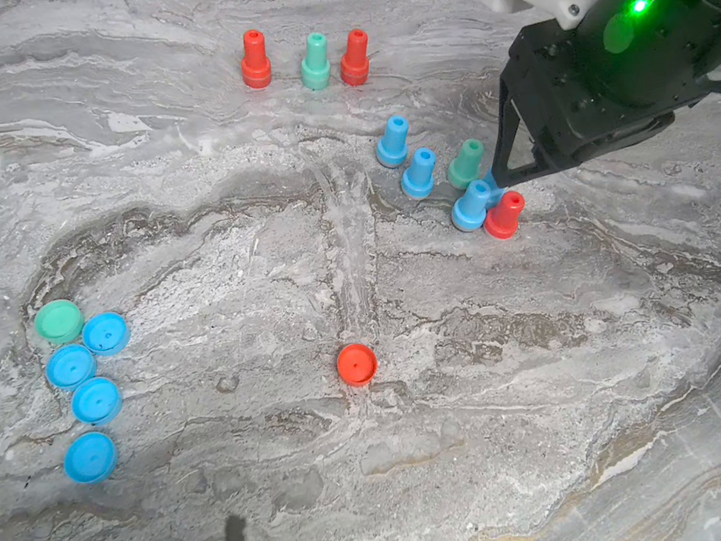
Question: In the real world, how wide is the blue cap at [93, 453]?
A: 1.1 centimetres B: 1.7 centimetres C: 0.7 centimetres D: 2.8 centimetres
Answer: D: 2.8 centimetres

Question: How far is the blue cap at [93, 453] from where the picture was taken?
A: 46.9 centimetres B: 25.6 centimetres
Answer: B: 25.6 centimetres

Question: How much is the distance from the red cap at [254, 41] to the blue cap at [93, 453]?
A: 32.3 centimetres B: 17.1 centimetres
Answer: A: 32.3 centimetres

